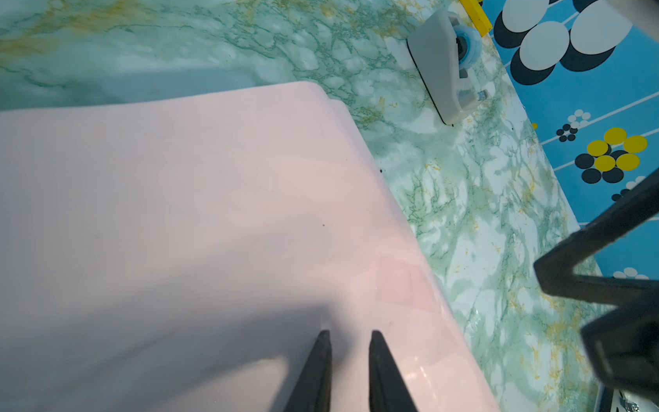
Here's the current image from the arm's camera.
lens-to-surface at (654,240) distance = 17.2 in.
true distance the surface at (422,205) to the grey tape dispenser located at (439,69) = 6.3 in.
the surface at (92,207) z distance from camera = 3.3 in.
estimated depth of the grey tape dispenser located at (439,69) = 11.8 in.
